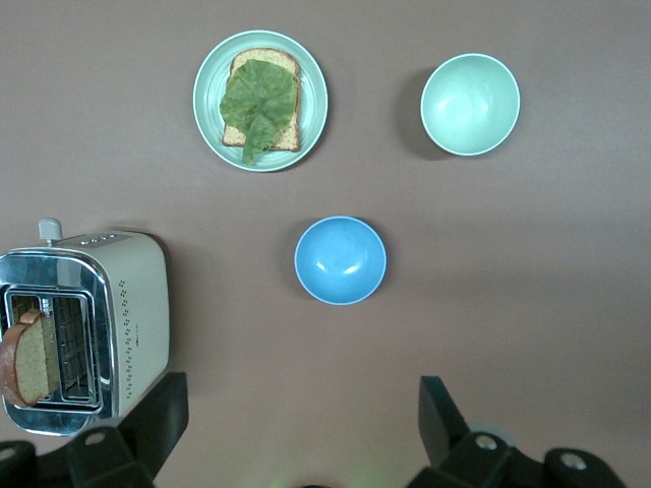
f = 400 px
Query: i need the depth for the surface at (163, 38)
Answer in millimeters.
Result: ~590 millimeters.
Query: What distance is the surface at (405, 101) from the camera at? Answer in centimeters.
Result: ~59.5 centimeters.
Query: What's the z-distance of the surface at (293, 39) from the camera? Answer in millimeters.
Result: ~585 millimeters.
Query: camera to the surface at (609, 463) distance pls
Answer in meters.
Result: ~0.682 meters.
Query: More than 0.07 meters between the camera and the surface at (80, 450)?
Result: Yes.
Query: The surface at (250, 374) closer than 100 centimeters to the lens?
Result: Yes.
